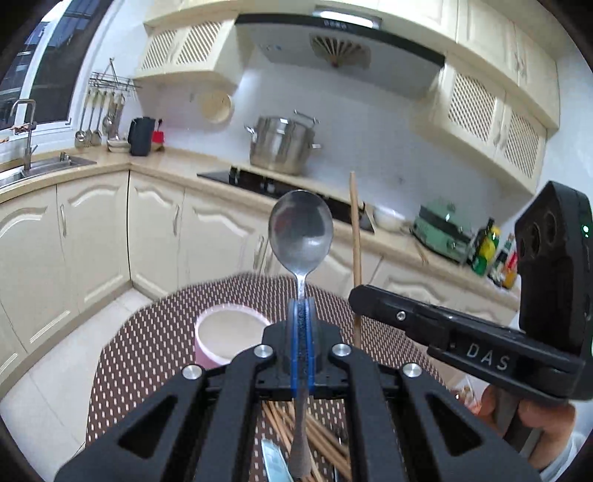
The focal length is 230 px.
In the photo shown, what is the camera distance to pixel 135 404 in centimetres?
16.1

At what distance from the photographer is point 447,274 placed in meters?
0.70

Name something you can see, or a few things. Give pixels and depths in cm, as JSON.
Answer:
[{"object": "pink cup", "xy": [230, 334], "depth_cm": 22.9}, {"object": "spoon", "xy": [300, 237], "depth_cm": 13.6}]

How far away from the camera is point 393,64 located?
2.288 ft

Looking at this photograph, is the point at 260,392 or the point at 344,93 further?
the point at 344,93

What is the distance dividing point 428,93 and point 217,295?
47.59 inches

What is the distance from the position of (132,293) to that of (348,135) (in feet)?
5.11

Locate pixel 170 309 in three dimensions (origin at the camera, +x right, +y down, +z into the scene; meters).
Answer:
(-0.207, 0.098, 0.319)

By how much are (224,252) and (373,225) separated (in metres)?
0.61

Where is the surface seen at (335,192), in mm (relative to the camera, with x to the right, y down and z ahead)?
(156, -238, 945)

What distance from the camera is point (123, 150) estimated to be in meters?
0.99

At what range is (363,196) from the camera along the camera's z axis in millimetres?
1223

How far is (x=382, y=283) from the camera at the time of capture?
0.78 meters

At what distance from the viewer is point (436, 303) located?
763 mm

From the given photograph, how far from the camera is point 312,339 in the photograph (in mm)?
89

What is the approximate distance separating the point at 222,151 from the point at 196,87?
1.809 feet

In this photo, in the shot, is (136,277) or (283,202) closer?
(283,202)
